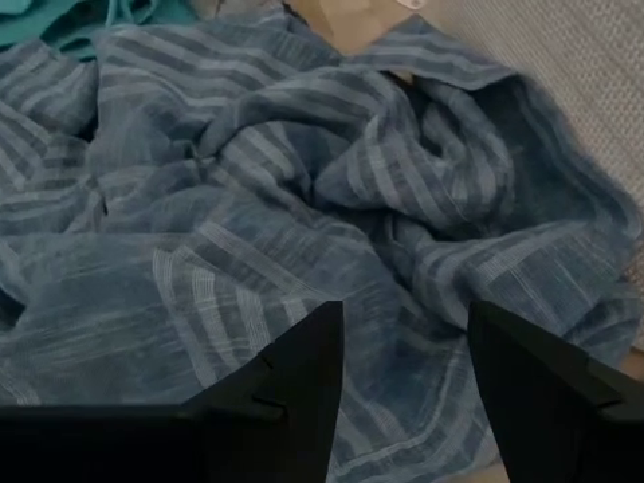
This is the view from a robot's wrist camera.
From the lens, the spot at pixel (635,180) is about 0.184m away.
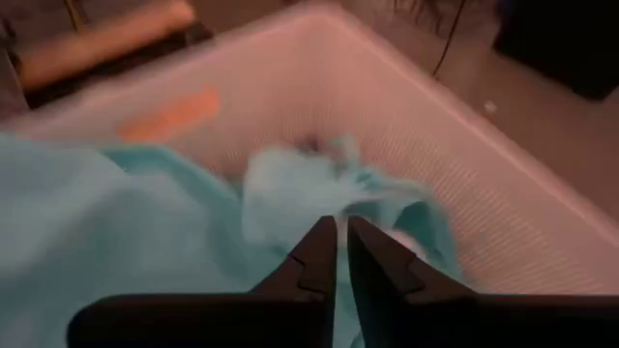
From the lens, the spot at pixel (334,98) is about 0.299m away.
